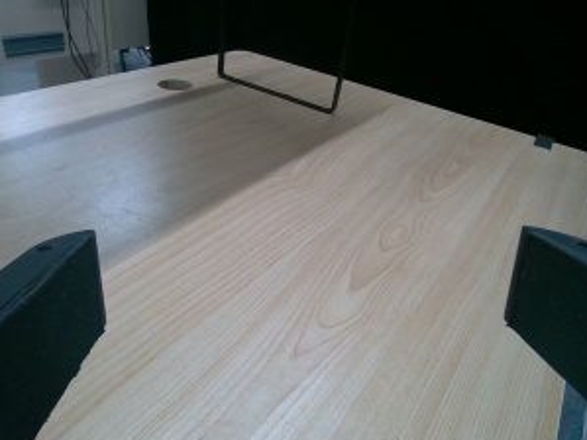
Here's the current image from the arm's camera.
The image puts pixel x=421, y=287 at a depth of 33.3 cm.
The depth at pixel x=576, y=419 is 25.5 cm.
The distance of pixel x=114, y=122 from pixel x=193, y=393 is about 39.6 cm.
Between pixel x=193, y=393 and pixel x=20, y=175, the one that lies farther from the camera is pixel x=20, y=175.
